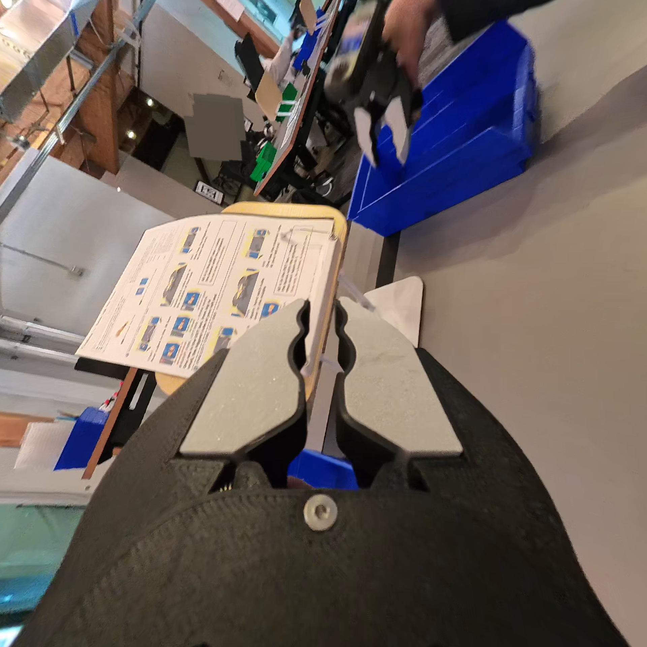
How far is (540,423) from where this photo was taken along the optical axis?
0.903 ft

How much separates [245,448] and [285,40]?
3.98 metres

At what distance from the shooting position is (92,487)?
2.97 meters

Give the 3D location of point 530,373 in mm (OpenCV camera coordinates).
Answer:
(226, 55, 297)

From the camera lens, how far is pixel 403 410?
0.236ft

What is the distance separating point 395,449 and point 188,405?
5.4cm

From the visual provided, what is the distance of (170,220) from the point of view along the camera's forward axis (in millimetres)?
4349

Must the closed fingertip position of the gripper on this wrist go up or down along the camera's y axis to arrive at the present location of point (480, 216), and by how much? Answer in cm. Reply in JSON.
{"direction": "up", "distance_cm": 15.5}

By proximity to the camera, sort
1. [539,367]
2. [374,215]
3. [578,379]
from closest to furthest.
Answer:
[578,379] < [539,367] < [374,215]

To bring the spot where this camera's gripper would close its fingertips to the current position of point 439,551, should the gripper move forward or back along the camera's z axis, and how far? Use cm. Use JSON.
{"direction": "back", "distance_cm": 9.8}

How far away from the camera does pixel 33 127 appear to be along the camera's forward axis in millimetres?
2670

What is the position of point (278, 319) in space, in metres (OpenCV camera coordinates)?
(-0.018, -0.001, 0.109)

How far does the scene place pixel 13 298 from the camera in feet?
10.51

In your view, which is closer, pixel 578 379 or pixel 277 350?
pixel 277 350

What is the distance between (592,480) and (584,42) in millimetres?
562

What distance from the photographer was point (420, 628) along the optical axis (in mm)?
37

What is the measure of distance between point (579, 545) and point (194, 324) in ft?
1.58

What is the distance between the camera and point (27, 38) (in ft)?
7.52

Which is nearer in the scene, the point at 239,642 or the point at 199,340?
the point at 239,642

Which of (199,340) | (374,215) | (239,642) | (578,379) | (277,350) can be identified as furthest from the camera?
(374,215)

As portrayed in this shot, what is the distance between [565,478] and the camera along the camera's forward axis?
24.7cm

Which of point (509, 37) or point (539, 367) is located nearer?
point (539, 367)

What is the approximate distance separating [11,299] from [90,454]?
11.253ft

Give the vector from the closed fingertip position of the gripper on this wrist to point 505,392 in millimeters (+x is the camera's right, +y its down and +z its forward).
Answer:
(207, 89, 167)

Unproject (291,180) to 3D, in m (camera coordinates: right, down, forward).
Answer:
(-0.290, -1.284, 2.443)

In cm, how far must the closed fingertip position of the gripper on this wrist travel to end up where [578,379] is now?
28.3

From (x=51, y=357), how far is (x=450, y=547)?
4.49 meters
